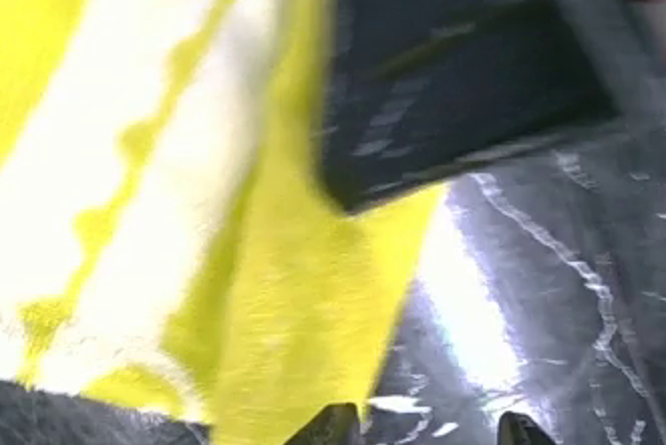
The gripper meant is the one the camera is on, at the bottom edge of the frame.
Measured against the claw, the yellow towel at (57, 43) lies left.
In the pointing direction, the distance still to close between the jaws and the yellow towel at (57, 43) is 2.8 in.
